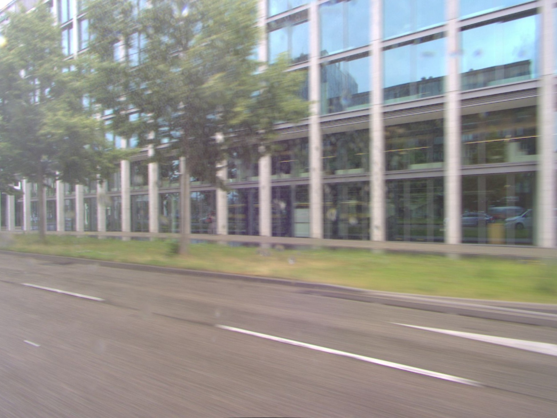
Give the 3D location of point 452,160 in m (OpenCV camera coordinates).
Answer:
(8.68, -2.32, 17.56)

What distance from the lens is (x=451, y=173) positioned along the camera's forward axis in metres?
17.5

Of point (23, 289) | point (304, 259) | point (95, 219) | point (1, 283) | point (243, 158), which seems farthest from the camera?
point (95, 219)

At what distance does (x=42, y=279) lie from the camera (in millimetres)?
8160

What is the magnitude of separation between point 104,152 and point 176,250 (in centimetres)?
904

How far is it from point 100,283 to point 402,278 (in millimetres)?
7011

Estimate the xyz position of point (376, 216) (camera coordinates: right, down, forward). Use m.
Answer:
(5.49, 0.43, 19.36)

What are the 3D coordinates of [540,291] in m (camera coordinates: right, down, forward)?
(4.90, 1.49, 6.59)

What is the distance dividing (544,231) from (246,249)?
43.8 ft

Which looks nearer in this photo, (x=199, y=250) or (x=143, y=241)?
(x=199, y=250)

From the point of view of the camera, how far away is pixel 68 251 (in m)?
13.0

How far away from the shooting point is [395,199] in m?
20.8

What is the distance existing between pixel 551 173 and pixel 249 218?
1915 centimetres

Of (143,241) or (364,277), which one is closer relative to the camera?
(364,277)

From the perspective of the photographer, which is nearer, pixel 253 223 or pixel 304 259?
pixel 304 259

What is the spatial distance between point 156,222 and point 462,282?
25595 mm

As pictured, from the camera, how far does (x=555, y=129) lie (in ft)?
51.1

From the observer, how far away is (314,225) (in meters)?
21.2

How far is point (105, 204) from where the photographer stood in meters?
32.6

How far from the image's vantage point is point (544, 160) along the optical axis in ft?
51.7

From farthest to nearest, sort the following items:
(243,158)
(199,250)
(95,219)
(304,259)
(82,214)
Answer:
(95,219)
(82,214)
(199,250)
(243,158)
(304,259)

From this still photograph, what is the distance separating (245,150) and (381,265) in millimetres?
5970

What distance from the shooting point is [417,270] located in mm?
8611
